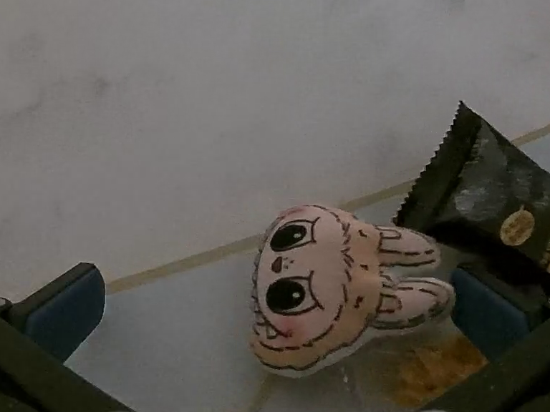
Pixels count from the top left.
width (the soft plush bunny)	5.3 cm.
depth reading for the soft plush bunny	13.6 cm.
